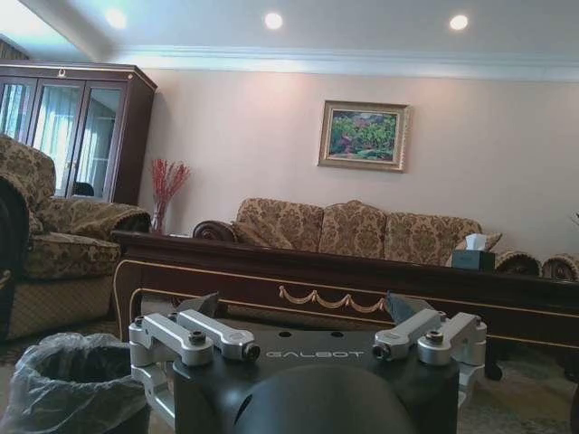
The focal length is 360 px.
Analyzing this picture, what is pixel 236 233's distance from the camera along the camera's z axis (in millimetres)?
2560

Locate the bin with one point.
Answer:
(73,379)

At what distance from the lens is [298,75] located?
3505mm

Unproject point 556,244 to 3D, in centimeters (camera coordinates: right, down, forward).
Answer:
(231.6, 21.3, 296.8)

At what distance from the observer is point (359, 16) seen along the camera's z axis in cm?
293.7

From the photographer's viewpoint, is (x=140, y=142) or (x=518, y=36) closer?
(x=518, y=36)

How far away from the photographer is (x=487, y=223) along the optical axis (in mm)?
3077

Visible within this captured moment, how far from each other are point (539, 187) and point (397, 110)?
140.3 centimetres

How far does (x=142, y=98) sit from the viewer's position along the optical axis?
3.49 metres

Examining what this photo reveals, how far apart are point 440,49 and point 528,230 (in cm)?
180.9

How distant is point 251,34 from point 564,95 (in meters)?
2.89

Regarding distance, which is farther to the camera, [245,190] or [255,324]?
[245,190]

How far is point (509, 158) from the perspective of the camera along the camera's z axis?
3113 millimetres

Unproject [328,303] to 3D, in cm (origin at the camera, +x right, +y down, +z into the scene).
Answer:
(14.5, 27.3, 115.2)

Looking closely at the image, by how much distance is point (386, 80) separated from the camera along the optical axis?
336.8 cm

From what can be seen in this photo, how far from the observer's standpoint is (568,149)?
3.04 meters

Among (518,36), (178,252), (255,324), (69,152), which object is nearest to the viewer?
(178,252)

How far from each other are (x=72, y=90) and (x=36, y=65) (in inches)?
17.50
